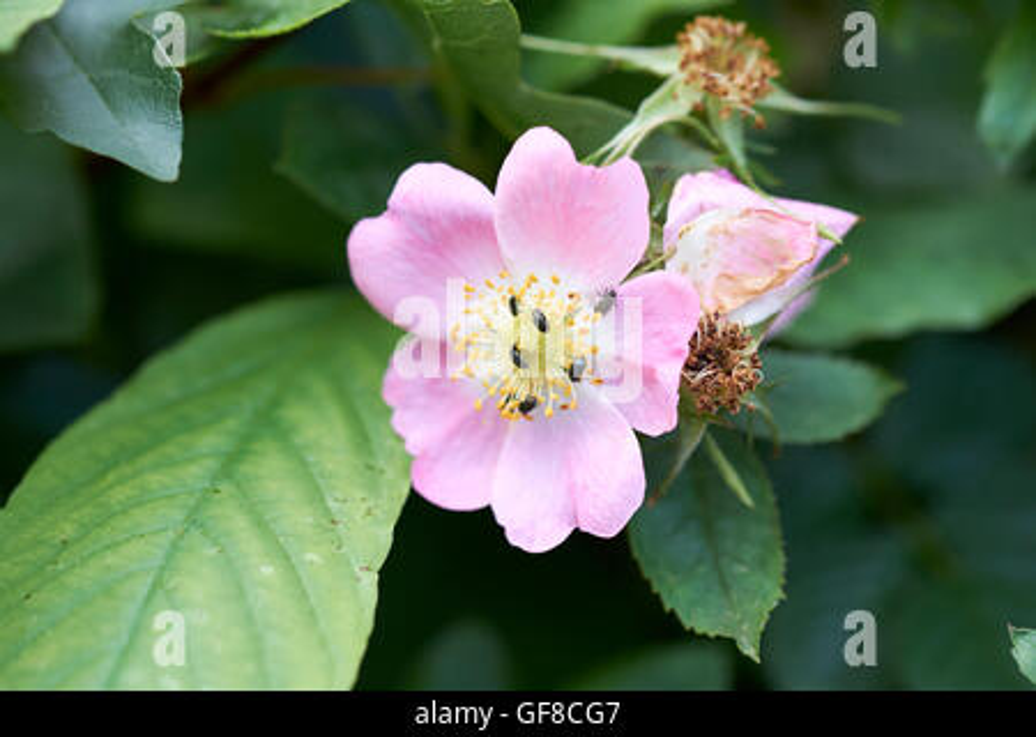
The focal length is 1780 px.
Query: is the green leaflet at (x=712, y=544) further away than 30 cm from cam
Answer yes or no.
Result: no
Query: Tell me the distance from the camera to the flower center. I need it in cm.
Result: I'd say 21.5 cm.
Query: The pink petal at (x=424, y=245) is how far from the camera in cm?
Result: Estimated at 20.7 cm.
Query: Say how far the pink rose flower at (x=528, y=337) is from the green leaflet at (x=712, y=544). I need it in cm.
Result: 3.3 cm
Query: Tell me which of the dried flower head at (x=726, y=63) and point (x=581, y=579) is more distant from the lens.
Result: Probably point (x=581, y=579).
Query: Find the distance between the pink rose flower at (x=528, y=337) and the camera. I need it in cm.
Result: Estimated at 21.5 cm.
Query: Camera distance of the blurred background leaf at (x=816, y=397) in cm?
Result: About 22.9 cm from the camera.
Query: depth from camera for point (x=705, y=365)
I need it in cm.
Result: Somewhere near 20.0 cm.
